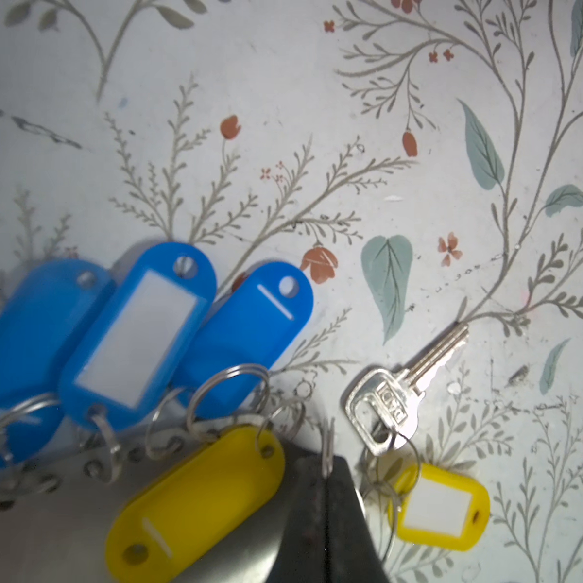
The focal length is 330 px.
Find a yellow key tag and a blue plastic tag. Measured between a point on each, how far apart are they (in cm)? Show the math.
Yellow key tag: pixel (185, 513), depth ≈ 8.9 cm
Blue plastic tag: pixel (26, 347), depth ≈ 7.7 cm
Difference across the image ≈ 5.5 cm
Depth difference = 8.9 - 7.7 = 1.2 cm
Total distance = sqrt(difference across the image^2 + depth difference^2) = sqrt(5.5^2 + 1.2^2) = 5.6 cm
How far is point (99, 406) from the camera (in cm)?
8.1
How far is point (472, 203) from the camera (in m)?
0.12
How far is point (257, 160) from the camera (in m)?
0.10
